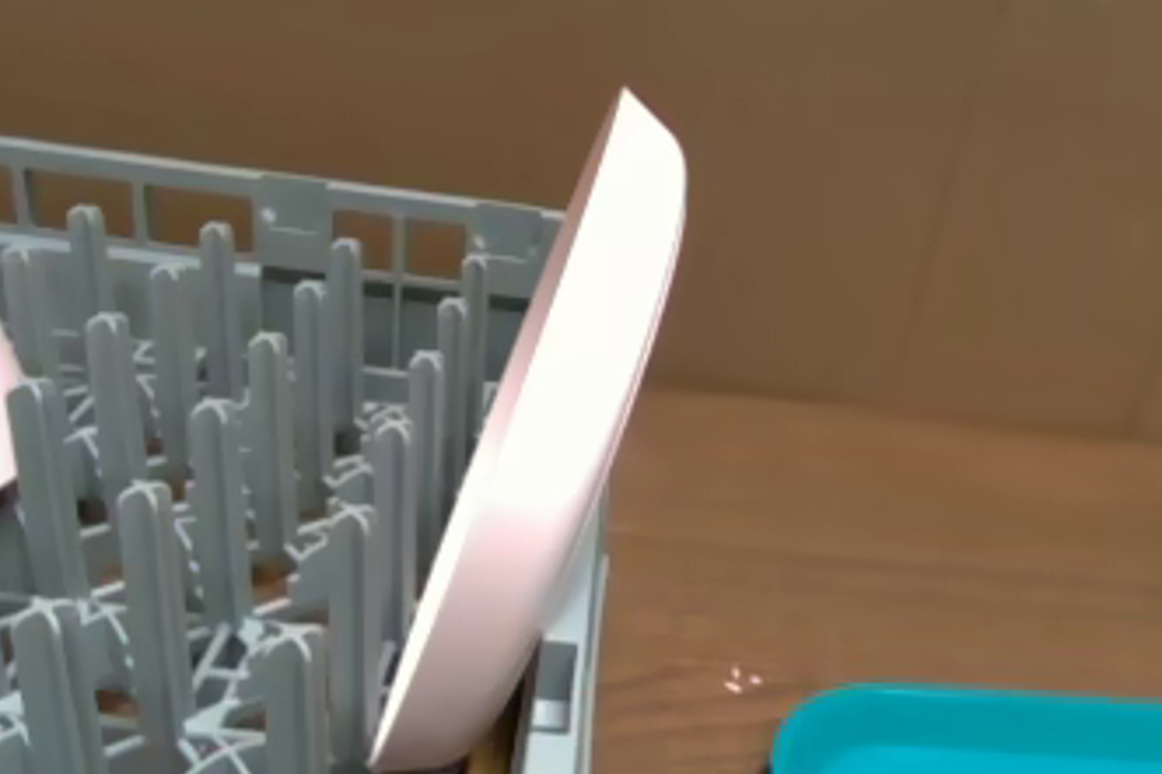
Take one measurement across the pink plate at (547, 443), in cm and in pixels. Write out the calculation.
Real size: about 15.0 cm
Edge pixels: (427, 764), (664, 131)
Apparent size = sqrt((664 - 427)^2 + (764 - 131)^2) = 676 px
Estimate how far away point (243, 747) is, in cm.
29.7
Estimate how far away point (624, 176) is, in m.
0.240
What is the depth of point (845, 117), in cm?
55.0
